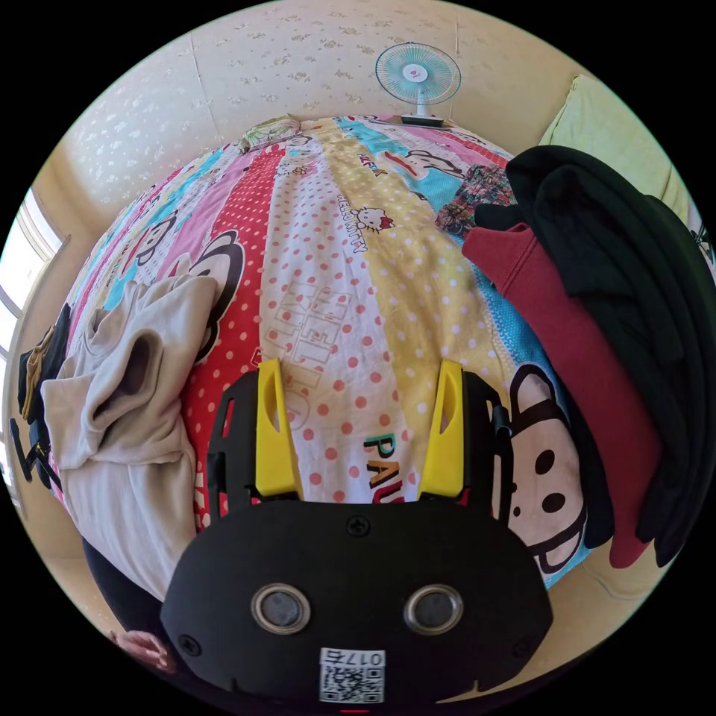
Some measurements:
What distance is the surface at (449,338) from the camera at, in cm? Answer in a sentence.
Along the camera's viewing axis, the surface at (449,338) is 16.6 cm out.
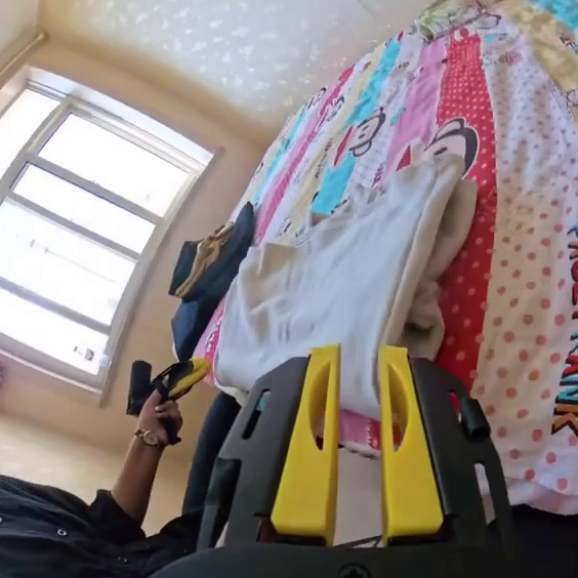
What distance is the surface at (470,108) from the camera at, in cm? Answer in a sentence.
Along the camera's viewing axis, the surface at (470,108) is 36.7 cm out.
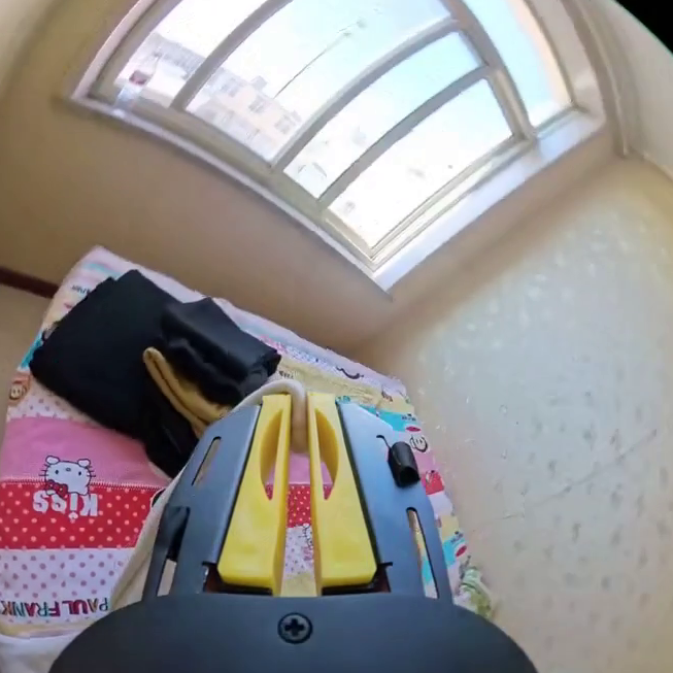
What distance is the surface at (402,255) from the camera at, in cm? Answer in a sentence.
Along the camera's viewing axis, the surface at (402,255) is 150.5 cm out.
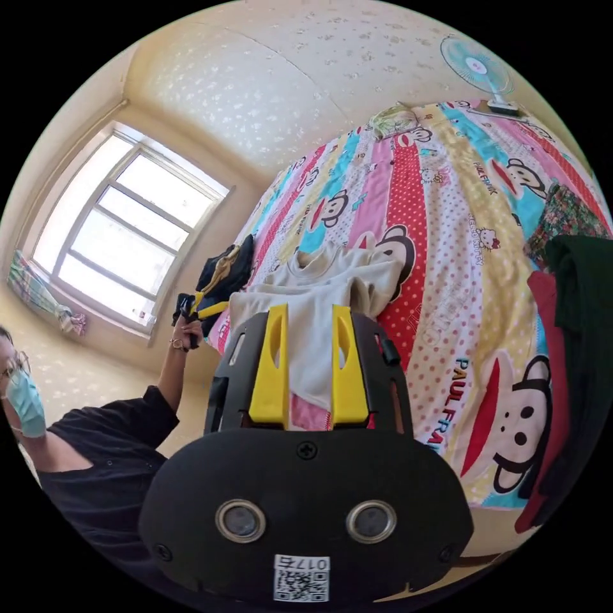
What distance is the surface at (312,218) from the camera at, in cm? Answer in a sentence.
Along the camera's viewing axis, the surface at (312,218) is 64.3 cm out.
